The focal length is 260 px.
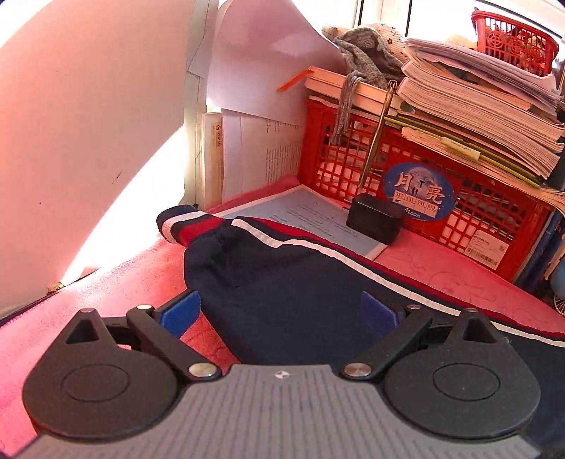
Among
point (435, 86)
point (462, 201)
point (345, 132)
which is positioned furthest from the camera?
point (345, 132)

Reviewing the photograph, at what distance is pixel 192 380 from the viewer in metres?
0.06

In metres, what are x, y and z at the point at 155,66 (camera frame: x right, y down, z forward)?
(-0.106, -0.135, 0.171)

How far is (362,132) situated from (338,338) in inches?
10.84

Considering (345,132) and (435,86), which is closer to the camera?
(435,86)

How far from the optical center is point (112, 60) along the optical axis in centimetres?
13.9

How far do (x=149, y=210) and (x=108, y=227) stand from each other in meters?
0.05

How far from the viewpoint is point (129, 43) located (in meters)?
0.14

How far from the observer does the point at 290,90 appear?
0.32m

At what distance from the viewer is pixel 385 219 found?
29.4 centimetres

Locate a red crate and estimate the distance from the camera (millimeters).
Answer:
(423, 184), 308 millimeters

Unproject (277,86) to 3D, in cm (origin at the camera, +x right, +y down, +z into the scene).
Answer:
(-0.5, -18.1, 30.3)

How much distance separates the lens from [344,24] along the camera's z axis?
382 mm

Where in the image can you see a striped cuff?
(180, 220)

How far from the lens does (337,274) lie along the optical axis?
21.9cm

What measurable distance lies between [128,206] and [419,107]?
1.037 ft

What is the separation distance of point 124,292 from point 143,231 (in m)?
0.07

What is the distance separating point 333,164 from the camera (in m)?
0.38

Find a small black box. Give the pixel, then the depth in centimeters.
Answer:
[374, 219], 30.3 centimeters

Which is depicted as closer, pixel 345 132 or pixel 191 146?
pixel 191 146
